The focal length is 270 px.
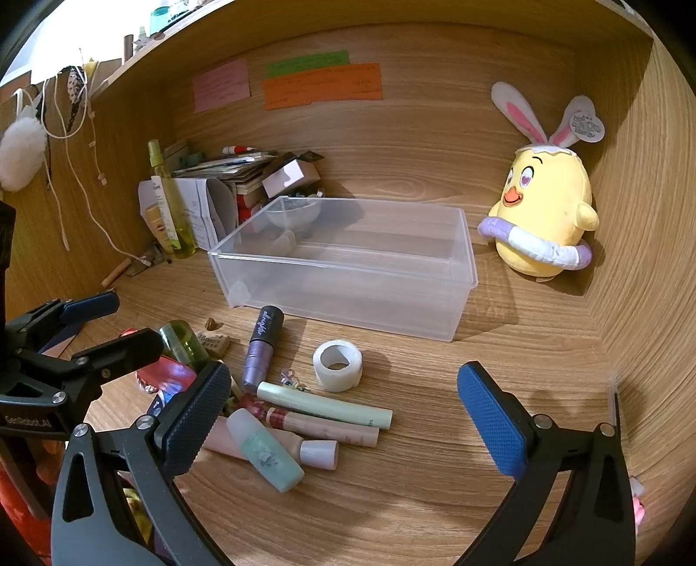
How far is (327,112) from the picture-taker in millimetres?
373

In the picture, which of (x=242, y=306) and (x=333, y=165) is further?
(x=333, y=165)

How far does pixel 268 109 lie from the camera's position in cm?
39.1

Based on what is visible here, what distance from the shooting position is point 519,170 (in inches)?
10.14

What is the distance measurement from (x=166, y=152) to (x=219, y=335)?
15.54 inches

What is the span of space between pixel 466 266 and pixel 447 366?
0.299ft

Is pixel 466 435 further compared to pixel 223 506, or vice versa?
pixel 466 435

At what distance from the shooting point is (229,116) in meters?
0.41

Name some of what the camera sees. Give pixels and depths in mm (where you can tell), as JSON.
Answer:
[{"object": "clear plastic bin", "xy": [348, 270]}, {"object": "purple tube", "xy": [261, 348], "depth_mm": 225}, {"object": "mint bottle", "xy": [266, 455], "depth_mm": 142}, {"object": "green glass", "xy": [183, 342]}, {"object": "yellow chick plush", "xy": [544, 209], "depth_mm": 227}, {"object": "pale green tube", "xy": [324, 407], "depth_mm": 185}]

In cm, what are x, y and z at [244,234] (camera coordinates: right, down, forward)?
(-11.8, -6.6, 30.3)

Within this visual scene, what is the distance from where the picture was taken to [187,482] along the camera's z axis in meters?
0.14

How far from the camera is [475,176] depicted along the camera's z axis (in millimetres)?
364

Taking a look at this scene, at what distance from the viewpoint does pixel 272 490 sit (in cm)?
14.4

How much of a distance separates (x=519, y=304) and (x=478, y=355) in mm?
102

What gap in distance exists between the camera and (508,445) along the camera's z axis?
0.199ft

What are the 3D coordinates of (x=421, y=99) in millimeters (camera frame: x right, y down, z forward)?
(118, -284, 319)

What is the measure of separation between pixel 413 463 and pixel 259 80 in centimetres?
57.1

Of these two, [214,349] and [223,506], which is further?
[214,349]
